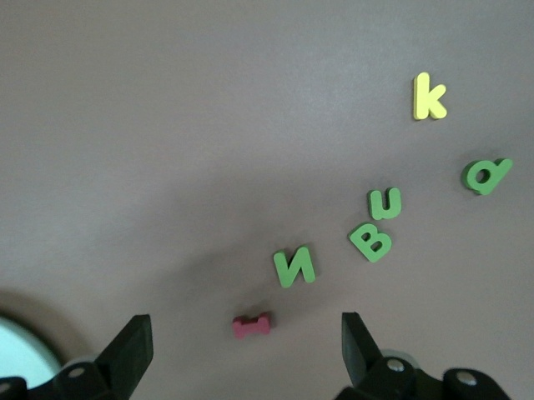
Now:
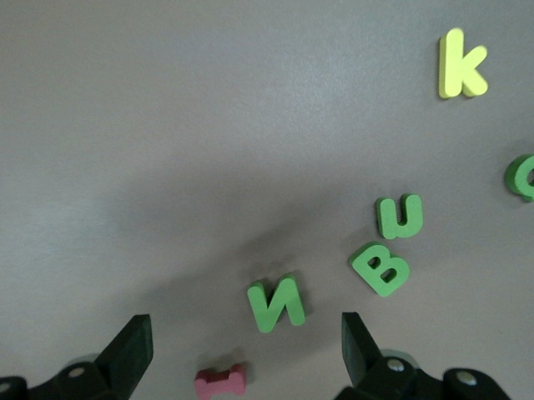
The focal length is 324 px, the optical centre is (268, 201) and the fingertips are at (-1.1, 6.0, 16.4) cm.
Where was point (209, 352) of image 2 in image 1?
[243, 302]
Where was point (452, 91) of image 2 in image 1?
[422, 115]
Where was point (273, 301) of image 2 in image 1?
[292, 265]
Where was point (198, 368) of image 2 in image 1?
[234, 315]
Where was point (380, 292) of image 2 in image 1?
[370, 259]
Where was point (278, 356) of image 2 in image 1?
[295, 306]
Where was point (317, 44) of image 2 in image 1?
[327, 80]
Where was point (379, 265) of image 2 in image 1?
[369, 238]
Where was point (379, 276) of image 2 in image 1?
[369, 246]
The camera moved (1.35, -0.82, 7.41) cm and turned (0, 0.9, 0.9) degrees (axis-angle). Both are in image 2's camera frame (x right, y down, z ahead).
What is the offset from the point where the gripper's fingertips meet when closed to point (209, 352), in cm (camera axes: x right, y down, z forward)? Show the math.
Same point in image 1: (243, 302)
Lens distortion: small
Without the rotation = (243, 302) rotated by (0, -0.9, -0.9) degrees = (239, 303)
Parallax in y = 303 - 352 = -49 px
Pixels from centre = 303 - 201 = 102 px
Depth = (focal length * move down - pixels from centre * move ahead) / parallax = (324 * (-0.82) - 102 * 7.41) / (-49) = (-265.68 - 755.82) / (-49) = -1021.5 / (-49) = 20.8 cm
Right of the camera: about -3.9 cm
Down from the camera: about 9.8 cm
Offset = (right, down, depth) - fingertips = (-3.9, 9.8, 20.8) - (-1.1, 6.0, 16.4) = (-2.8, 3.8, 4.4) cm
Between the fingers? no
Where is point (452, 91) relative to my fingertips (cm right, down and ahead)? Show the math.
Same point in image 1: (422, 115)
Lens distortion: small
Without the rotation = (422, 115) rotated by (0, -0.9, -0.9) degrees = (414, 113)
Parallax in x = 414 - 452 = -38 px
Pixels from centre = 414 - 268 = 146 px
Depth = (focal length * move right - pixels from centre * move ahead) / parallax = (324 * 1.35 - 146 * 7.41) / (-38) = (437.4 - 1081.86) / (-38) = -644.46 / (-38) = 17.0 cm
Right of the camera = (x - centre x) * depth / focal length = (452 - 268) * 17.0 / 324 = 9.7 cm
Down from the camera = (y - centre y) * depth / focal length = (91 - 201) * 17.0 / 324 = -5.8 cm
Offset = (right, down, depth) - fingertips = (9.7, -5.8, 17.0) - (-1.1, 6.0, 16.4) = (10.8, -11.8, 0.6) cm
Between the fingers? no
